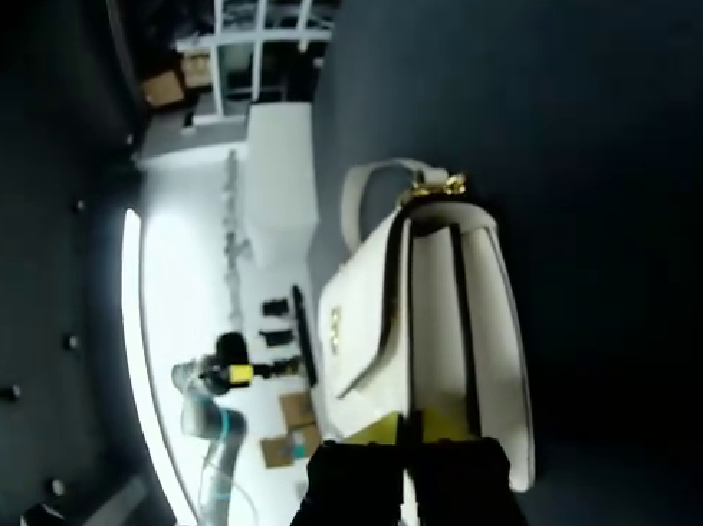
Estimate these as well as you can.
Question: How far back is the point at <174, 137> relative to the point at <421, 88>, as seen by the camera? Report lengths in centimeters. No need to be exact. Reply in plain English.
Answer: 292 centimeters behind.

Question: How far back is the point at <311, 345> relative to the point at <628, 315>, as seen by the camera? Report lengths in centimeters. No need to be exact. Reply in plain English.
Answer: 187 centimeters behind.

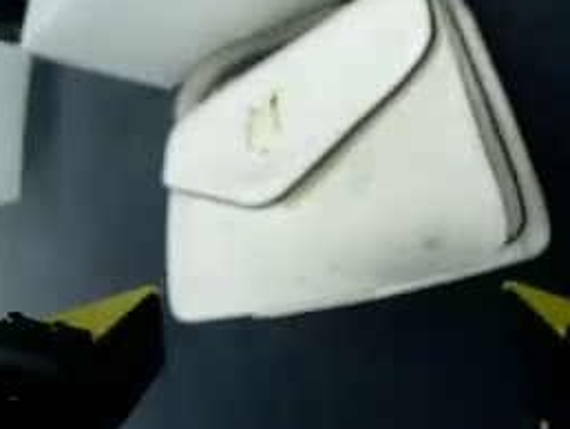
Question: How far back is the point at <321, 361> relative to the point at <445, 379>, as seen by the camera? Report lengths in centimeters. No need to be exact. Reply in plain English.
Answer: 6 centimeters behind.

Question: How far back is the point at <195, 40> relative to the point at <476, 359>, as seen by the camera? Report lengths in centimeters. No need to be exact. Reply in plain English.
Answer: 11 centimeters behind.

